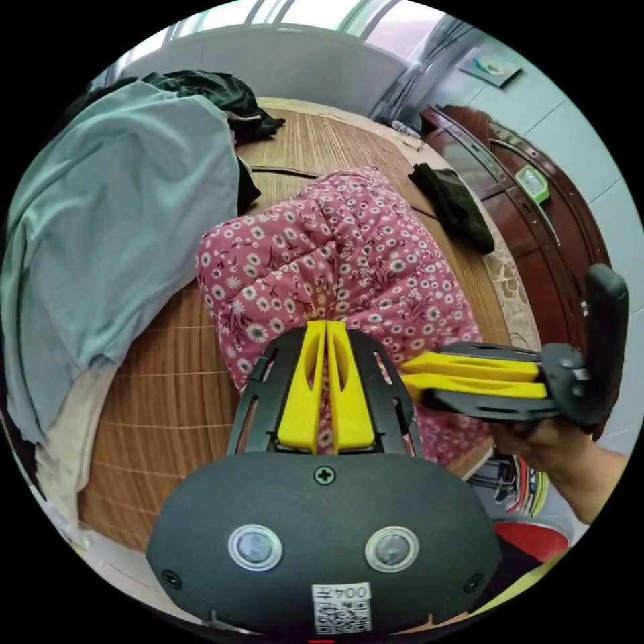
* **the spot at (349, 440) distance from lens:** 0.061 metres
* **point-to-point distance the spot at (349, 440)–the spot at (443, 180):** 0.896 metres
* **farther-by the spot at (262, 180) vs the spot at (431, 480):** 0.265 metres
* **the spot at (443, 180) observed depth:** 0.514 metres
